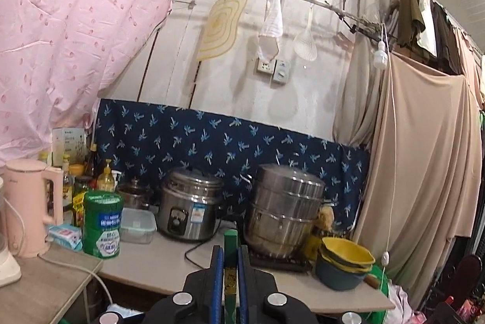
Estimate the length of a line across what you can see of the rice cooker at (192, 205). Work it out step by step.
True size ≈ 22.5 cm
Edges: (161, 201), (218, 210)
Apparent size = √((218 − 161)² + (210 − 201)²) = 58 px
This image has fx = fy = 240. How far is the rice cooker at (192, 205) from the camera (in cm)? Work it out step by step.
Distance = focal length × true size ÷ apparent size = 240 × 22.5 ÷ 58 = 93.1 cm
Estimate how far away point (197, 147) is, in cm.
112.2
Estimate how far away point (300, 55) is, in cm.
96.8
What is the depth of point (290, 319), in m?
0.064
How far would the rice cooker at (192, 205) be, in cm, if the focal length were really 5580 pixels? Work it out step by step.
Distance = focal length × true size ÷ apparent size = 5580 × 22.5 ÷ 58 = 2164.7 cm
